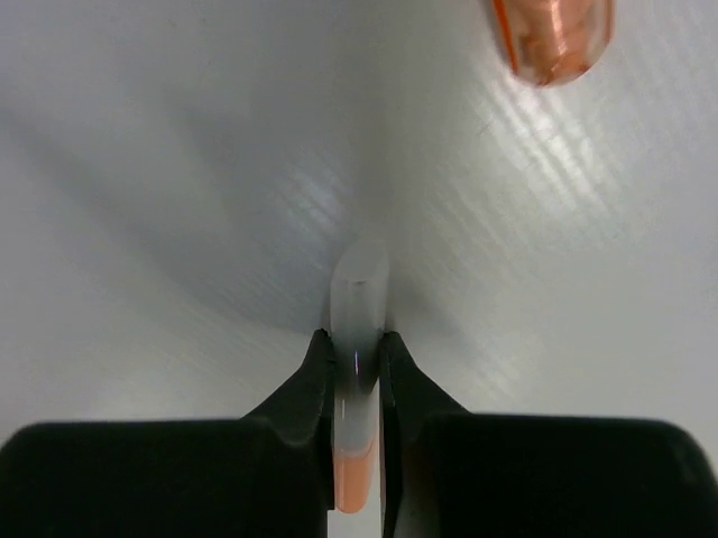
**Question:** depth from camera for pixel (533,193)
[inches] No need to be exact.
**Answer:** 5in

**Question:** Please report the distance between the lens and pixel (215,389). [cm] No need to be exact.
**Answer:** 18cm

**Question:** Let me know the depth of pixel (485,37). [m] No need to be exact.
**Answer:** 0.10m

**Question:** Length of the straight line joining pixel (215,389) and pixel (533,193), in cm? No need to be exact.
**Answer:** 14cm

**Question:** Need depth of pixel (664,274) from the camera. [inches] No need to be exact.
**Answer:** 5in

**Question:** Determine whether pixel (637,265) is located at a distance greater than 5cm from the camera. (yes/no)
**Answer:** yes

